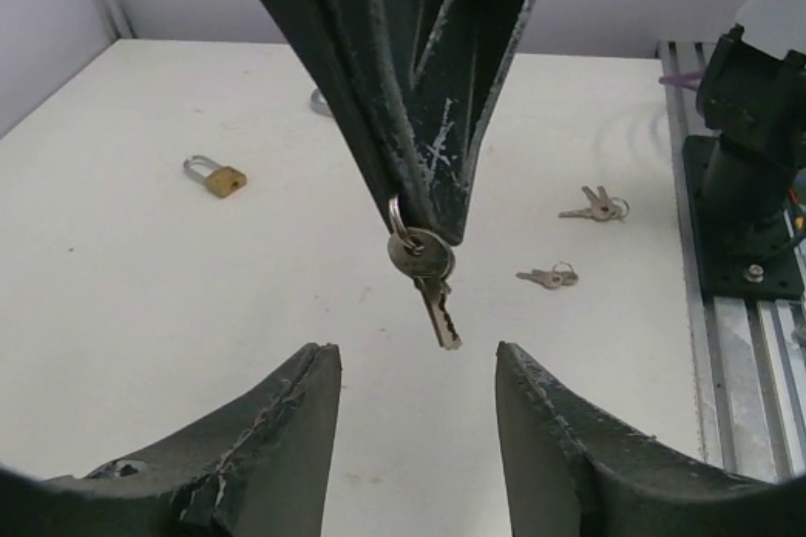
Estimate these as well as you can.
- Is the silver key seen at (604, 209) less than 0.18 m away from the gripper tips or not? (yes/no)
- No.
